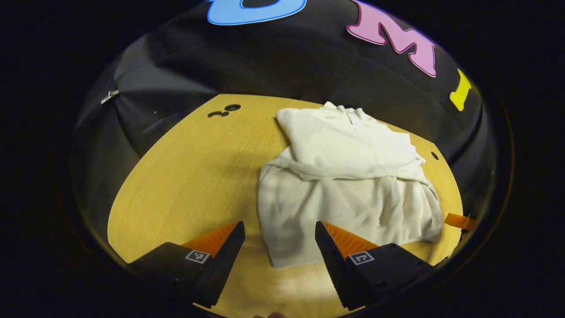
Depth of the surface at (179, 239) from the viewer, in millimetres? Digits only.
136
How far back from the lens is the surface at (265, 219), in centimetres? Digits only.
17.8
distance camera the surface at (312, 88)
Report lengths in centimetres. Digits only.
40.3
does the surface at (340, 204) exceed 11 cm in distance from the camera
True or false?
true
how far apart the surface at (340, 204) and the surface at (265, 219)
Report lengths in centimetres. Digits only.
11.3
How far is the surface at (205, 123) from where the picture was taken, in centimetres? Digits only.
34.5
